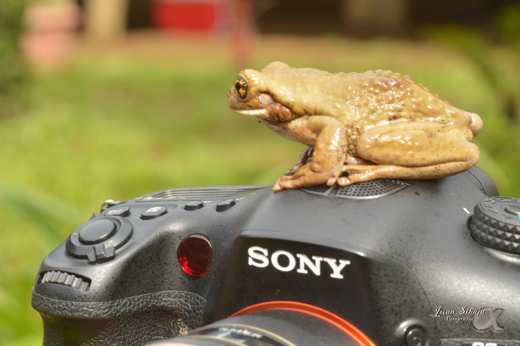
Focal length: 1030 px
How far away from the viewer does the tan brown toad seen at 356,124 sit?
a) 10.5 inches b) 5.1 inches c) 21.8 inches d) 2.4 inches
a
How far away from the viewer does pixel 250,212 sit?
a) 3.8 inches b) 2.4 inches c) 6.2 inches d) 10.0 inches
d
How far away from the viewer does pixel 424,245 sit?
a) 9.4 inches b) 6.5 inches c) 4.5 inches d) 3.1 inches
a
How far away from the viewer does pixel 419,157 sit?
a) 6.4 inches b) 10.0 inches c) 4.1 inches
b
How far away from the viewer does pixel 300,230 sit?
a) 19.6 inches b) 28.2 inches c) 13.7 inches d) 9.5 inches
d
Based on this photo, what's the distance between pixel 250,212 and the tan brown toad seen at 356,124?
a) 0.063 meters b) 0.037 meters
b
